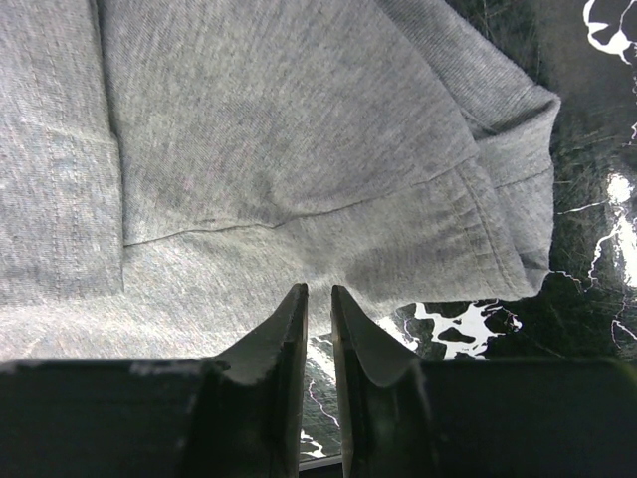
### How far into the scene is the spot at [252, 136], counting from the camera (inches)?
Its depth is about 4.7 in.

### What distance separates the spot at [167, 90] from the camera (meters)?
I'd estimate 0.110 m.

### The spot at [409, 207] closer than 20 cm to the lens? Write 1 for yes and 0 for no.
1

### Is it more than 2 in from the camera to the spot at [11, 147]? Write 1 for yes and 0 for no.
1

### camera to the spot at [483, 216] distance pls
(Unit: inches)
4.8 in or so.

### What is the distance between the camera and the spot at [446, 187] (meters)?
The spot at [446, 187] sits about 0.120 m away.

